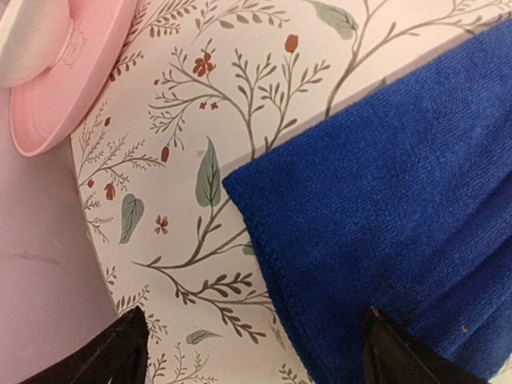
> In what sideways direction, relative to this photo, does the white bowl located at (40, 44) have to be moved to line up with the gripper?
right
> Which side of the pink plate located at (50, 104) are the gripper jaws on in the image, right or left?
right
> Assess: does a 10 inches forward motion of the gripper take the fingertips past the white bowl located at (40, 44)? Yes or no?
yes
